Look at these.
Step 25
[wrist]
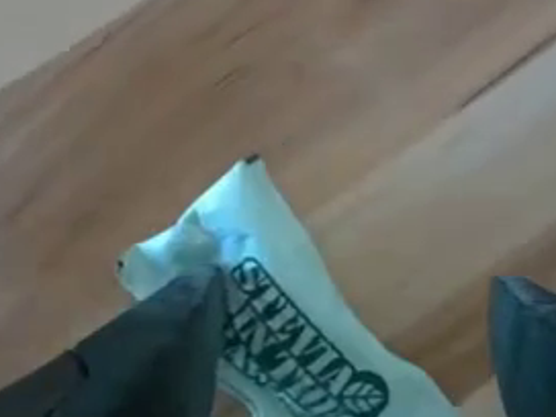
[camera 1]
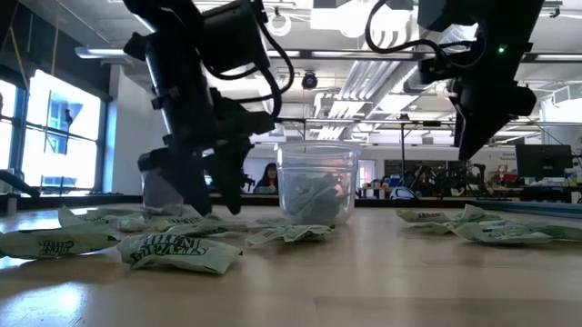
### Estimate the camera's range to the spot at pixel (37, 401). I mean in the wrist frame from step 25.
About 6.4cm.

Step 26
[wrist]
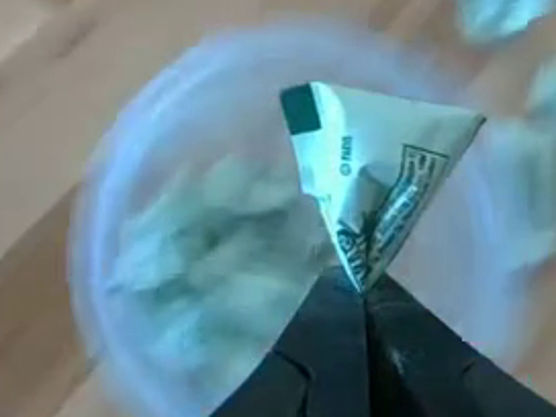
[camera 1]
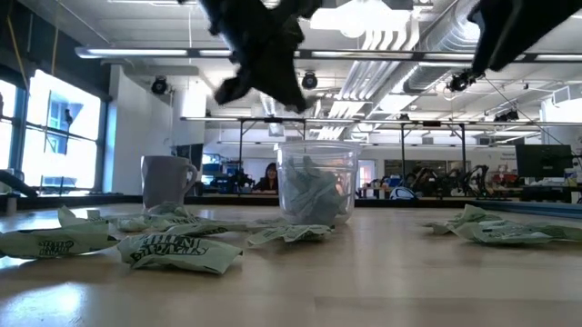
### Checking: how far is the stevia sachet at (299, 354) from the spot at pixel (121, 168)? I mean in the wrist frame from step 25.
About 4.0cm.

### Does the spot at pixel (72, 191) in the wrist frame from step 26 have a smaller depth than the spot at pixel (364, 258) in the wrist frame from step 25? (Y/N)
N.

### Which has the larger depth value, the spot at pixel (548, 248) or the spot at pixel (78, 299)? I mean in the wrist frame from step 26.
The spot at pixel (548, 248).

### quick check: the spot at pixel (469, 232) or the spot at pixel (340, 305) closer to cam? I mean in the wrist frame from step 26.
The spot at pixel (340, 305).

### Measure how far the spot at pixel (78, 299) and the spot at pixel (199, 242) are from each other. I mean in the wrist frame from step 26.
About 4.3cm.

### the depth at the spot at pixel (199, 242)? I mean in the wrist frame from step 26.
About 22.9cm.

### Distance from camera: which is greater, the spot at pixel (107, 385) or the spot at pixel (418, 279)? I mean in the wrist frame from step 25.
The spot at pixel (418, 279).

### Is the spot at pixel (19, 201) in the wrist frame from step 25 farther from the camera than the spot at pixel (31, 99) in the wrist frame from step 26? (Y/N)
N.

